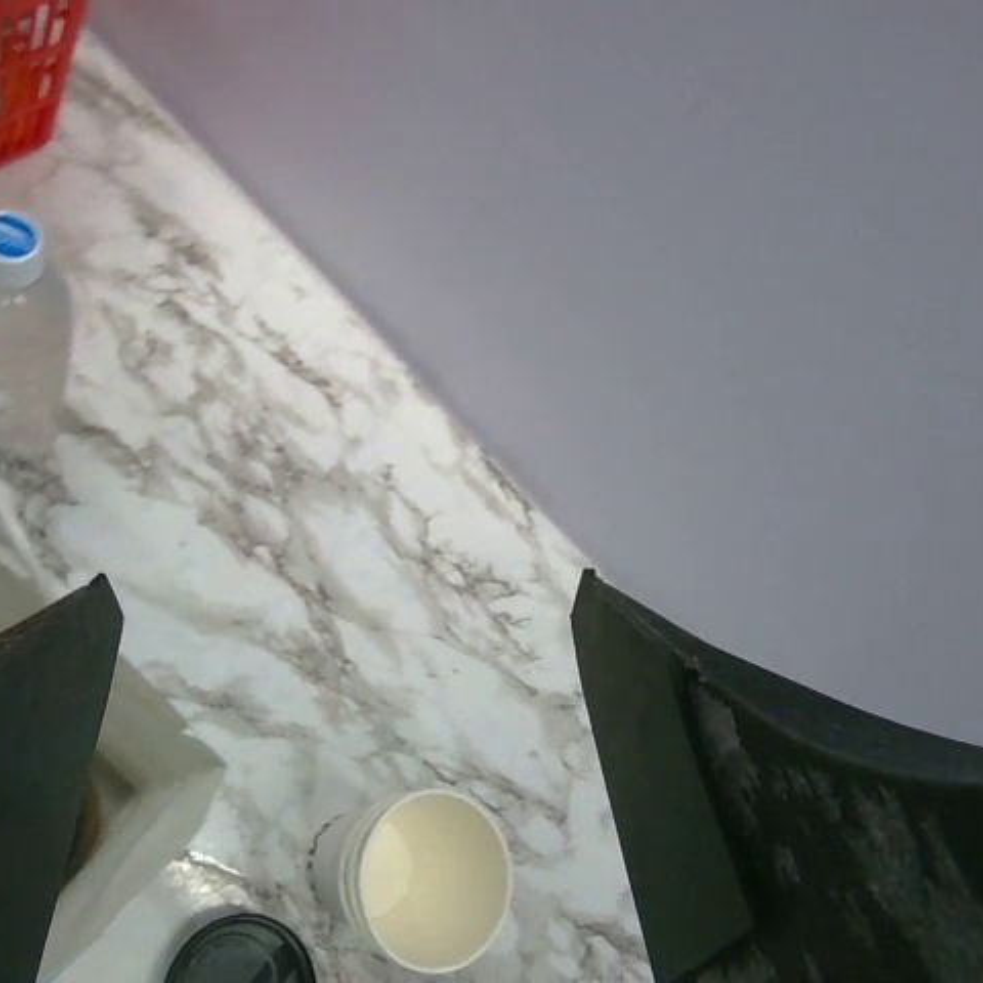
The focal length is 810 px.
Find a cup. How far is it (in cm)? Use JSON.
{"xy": [414, 869], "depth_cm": 50.8}
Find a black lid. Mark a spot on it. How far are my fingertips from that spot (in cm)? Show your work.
Where the fingertips would meet: at (343, 602), depth ≈ 14.9 cm
Black lid: at (240, 947), depth ≈ 49.0 cm
Ahead = object depth − fingertip depth = 49.0 − 14.9 = 34.1 cm
Right of the fingertips ≈ -7.7 cm
Down from the fingertips ≈ 25.8 cm
Total distance = √(ahead² + right² + down²) = √(34.1² + (-7.7)² + 25.8²) = 43.4 cm
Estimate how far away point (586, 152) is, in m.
0.48
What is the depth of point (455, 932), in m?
0.43
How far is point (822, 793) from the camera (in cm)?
6.7
